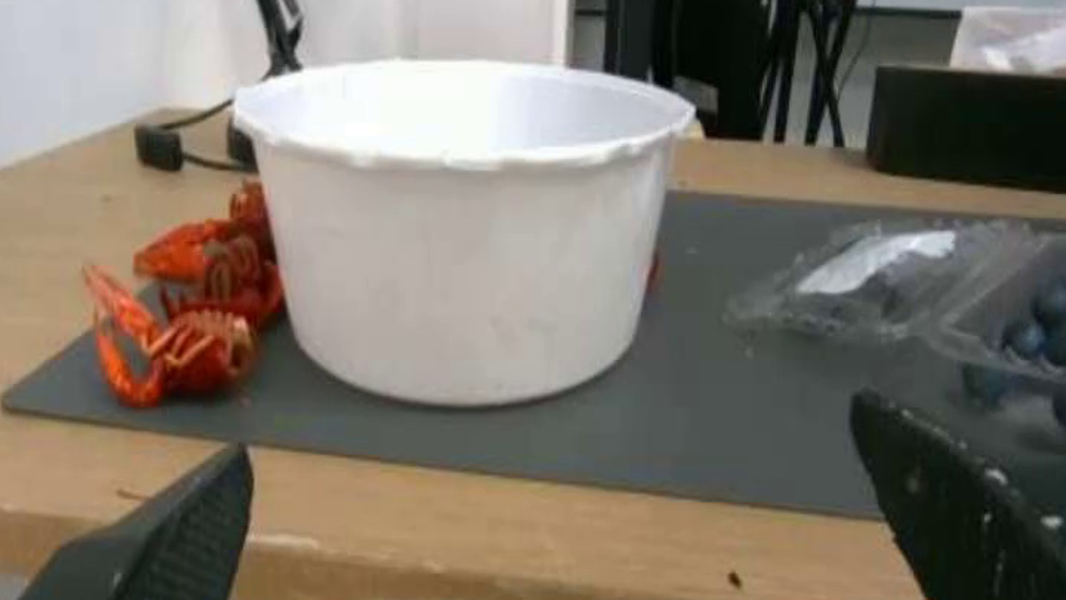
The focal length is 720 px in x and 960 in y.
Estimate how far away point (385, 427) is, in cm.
30.7
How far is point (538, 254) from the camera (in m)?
0.288
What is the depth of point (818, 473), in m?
0.288
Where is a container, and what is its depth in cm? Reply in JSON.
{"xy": [465, 206], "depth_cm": 27.1}
